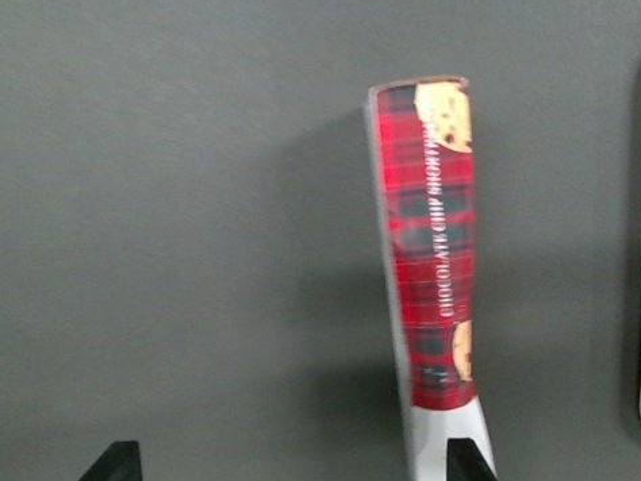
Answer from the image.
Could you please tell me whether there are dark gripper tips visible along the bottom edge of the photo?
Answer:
Yes, two dark tips.
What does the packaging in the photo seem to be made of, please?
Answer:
Thin cardboard, it seems.
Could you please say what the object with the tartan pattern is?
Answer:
A chocolate chip shortbread package.
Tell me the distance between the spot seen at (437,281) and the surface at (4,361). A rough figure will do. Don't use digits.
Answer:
Twenty-seven centimetres.
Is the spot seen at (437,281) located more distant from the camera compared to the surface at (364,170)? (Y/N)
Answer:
N.
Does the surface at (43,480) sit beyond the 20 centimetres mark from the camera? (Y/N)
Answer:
Y.
